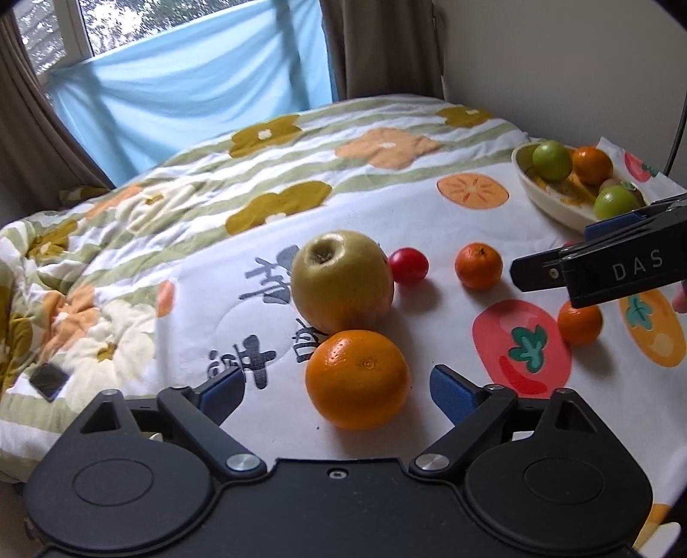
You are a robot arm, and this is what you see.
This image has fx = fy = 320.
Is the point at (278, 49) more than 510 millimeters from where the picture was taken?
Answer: yes
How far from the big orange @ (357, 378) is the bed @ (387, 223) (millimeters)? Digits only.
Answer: 193
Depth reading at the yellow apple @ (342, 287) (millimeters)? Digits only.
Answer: 196
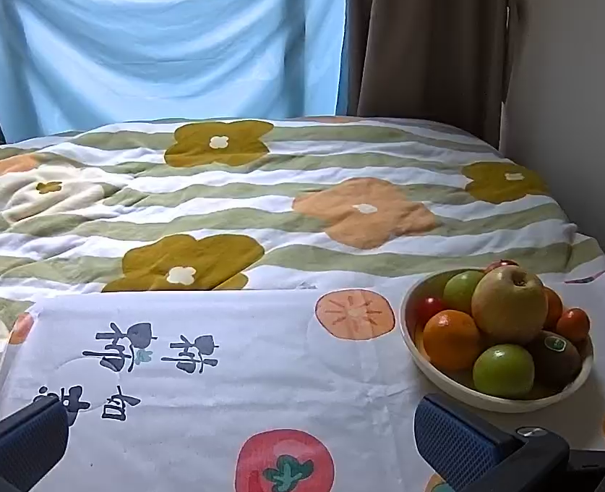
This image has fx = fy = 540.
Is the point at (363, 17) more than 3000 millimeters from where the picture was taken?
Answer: no
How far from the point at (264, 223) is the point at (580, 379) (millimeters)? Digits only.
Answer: 722
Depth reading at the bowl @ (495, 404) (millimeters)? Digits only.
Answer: 416
